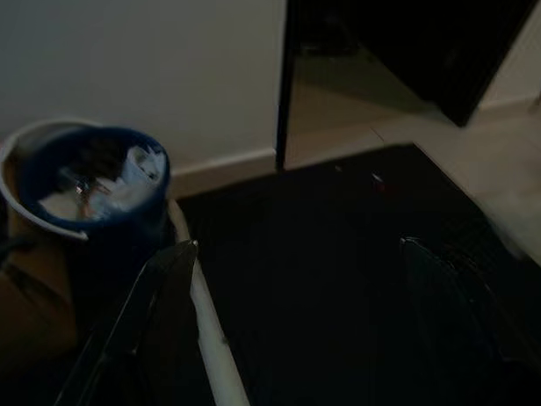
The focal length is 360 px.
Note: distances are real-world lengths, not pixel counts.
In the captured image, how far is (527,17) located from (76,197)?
132.7cm

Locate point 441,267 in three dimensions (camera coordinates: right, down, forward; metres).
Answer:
(0.042, 0.016, 0.087)

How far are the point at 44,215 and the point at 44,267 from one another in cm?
9.5

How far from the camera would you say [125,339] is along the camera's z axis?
2.64 inches

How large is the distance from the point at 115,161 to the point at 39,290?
305 millimetres

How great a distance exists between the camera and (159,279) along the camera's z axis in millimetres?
81

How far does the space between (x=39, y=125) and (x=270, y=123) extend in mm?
563

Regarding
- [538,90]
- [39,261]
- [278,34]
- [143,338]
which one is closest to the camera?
[143,338]

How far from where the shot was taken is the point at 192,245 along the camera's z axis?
11.3cm

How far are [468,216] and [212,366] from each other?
0.832m

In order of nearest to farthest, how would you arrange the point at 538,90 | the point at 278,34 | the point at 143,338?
the point at 143,338
the point at 278,34
the point at 538,90

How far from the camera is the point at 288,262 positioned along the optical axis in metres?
0.930

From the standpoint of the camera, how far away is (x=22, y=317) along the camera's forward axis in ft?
2.063

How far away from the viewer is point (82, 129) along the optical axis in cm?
79.6

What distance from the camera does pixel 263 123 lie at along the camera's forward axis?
1.007 meters

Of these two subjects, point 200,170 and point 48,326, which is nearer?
point 48,326

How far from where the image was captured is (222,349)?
2.558 feet

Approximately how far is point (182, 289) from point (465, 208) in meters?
1.154

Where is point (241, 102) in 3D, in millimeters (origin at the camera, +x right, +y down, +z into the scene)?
(-78, -264, 933)

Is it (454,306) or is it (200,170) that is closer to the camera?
(454,306)

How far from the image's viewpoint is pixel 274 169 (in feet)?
3.739

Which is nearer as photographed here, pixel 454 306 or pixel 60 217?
pixel 454 306

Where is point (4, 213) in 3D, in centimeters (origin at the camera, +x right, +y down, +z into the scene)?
(-48.0, 1.8, 63.9)
